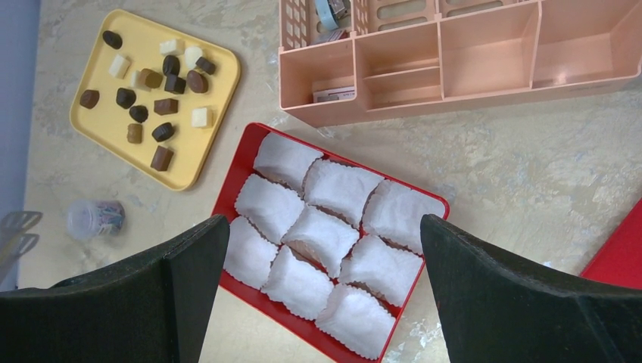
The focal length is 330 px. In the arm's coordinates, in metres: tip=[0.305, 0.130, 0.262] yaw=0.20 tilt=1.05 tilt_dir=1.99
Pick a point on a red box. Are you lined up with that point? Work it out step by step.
Red box: pixel (301, 327)
Going straight down, the gripper lands at: (400, 222)
Error right in the image ~ -0.112 m
Error up in the image ~ -0.121 m
Image right, in the arm's axes = (cos(yaw), sin(yaw)) = (cos(0.20), sin(0.20)) = (0.980, 0.199)
Image up, in the arm's axes = (-sin(yaw), cos(yaw)) = (-0.199, 0.980)
Move = error right * image right + error up * image up = -0.112 * (0.980, 0.199) + (-0.121) * (-0.199, 0.980) = (-0.086, -0.141) m
New position = tip + move = (0.305, 0.130) + (-0.086, -0.141) = (0.219, -0.011) m
Distance to move = sqrt((-0.086)**2 + (-0.141)**2) = 0.165 m
Lined up (within 0.02 m)? 0.165 >= 0.02, so no
